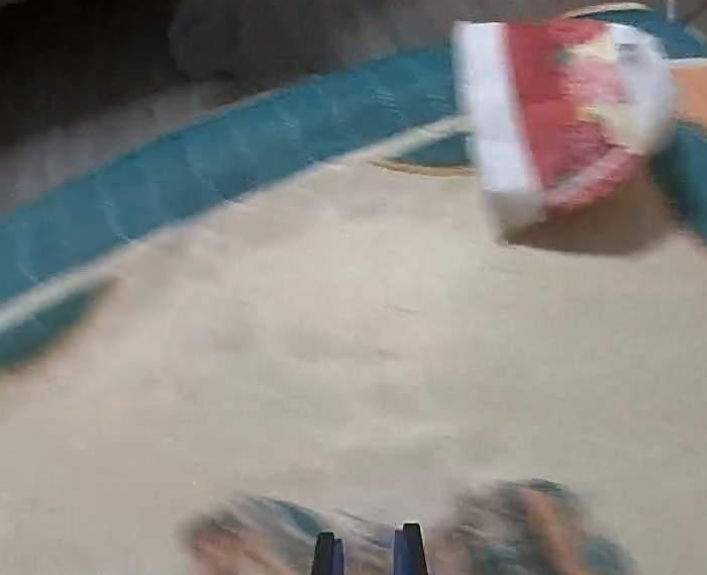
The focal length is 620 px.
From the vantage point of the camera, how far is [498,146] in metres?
0.211

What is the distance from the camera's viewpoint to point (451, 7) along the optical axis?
0.692 m

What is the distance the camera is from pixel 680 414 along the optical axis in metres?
0.177

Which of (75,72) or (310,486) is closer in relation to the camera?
(310,486)

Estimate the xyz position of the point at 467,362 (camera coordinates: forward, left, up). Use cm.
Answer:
(19.3, -3.6, -2.3)

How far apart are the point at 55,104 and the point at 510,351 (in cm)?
65.0

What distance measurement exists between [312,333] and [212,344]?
0.109 feet

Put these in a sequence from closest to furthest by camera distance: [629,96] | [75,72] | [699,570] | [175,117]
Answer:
1. [699,570]
2. [629,96]
3. [175,117]
4. [75,72]

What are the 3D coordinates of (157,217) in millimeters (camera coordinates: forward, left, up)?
(221, 72, 27)

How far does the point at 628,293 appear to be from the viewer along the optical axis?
0.659 feet

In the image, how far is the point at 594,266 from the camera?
208mm

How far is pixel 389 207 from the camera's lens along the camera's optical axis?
0.222 metres

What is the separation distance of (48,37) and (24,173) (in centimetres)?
27.4

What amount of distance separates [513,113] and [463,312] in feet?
0.249

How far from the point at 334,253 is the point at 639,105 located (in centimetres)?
11.9

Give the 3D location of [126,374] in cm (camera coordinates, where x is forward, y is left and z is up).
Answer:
(19.7, 7.6, -2.7)

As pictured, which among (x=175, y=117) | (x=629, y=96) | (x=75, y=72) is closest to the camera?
(x=629, y=96)

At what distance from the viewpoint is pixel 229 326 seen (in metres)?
0.203

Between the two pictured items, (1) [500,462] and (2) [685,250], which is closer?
(1) [500,462]

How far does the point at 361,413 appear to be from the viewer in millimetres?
187

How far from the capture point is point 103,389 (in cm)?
19.4

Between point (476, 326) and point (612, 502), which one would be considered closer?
point (612, 502)

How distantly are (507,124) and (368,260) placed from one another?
2.75 inches
